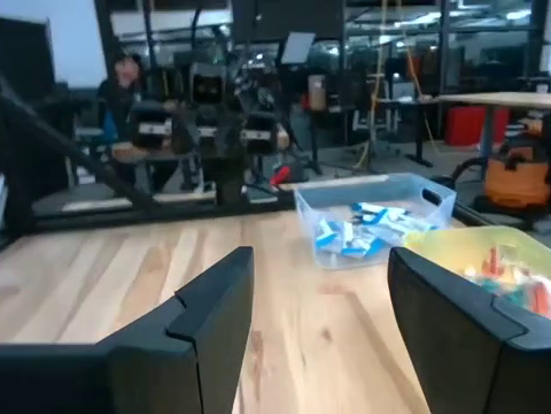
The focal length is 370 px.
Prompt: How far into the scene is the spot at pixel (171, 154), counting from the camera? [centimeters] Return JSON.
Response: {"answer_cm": 49.8}

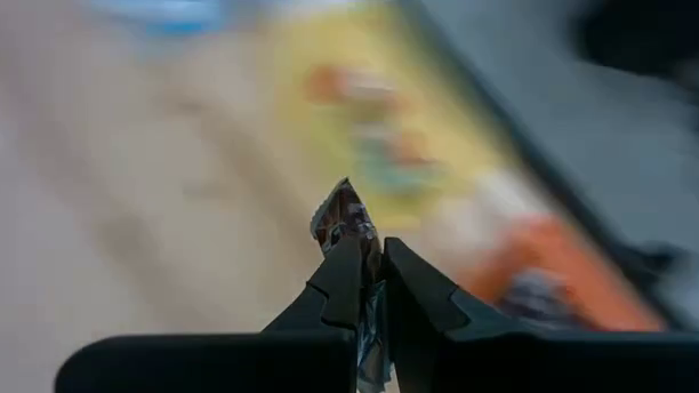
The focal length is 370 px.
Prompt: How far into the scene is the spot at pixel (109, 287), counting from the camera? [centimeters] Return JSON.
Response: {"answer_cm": 24.8}

